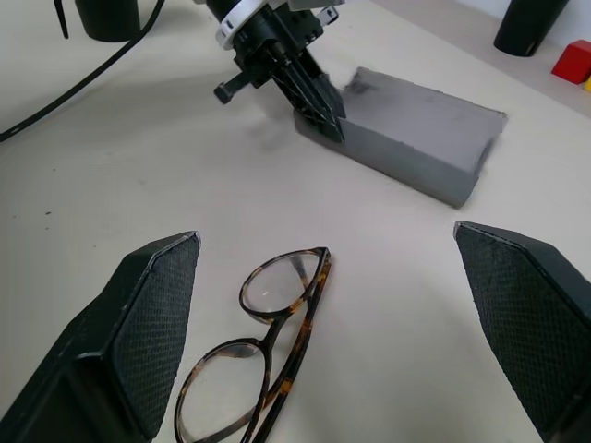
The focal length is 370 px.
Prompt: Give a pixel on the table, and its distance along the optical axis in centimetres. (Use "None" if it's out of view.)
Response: (138, 184), 26.4 cm

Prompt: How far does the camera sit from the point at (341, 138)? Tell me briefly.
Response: It's about 29.4 cm away.

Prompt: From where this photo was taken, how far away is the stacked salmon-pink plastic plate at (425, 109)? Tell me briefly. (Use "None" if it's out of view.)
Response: None

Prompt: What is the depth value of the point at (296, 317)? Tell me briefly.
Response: The depth is 20.3 cm.

